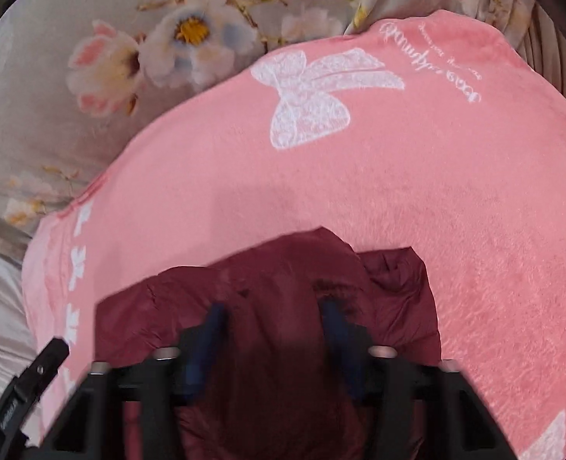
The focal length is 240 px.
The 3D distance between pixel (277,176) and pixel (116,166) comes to 44 centimeters.
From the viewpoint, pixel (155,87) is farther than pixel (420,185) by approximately 18 centimeters.
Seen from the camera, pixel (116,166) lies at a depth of 46 centimeters.
